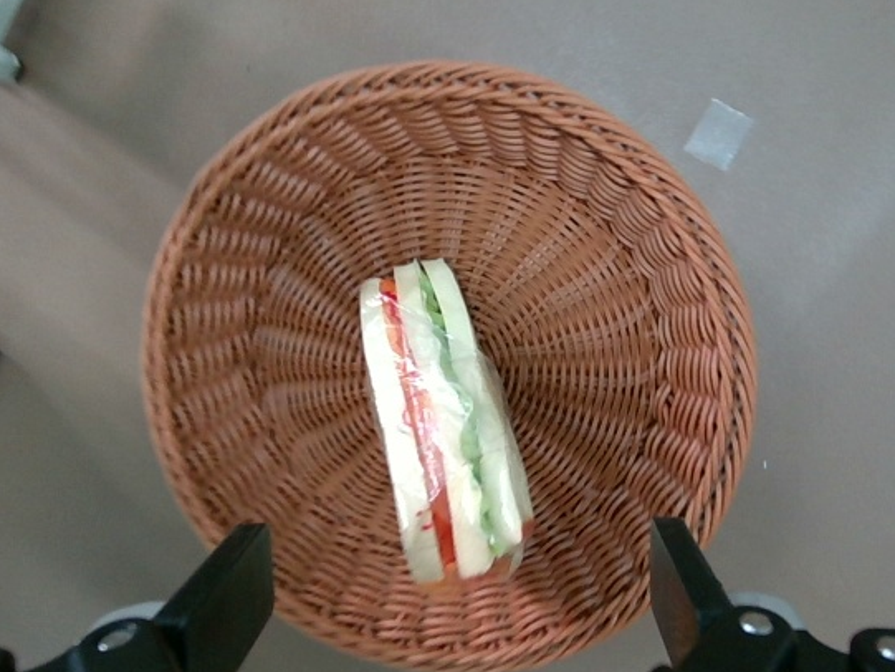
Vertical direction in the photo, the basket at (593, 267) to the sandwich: down.
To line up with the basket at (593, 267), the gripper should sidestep right.
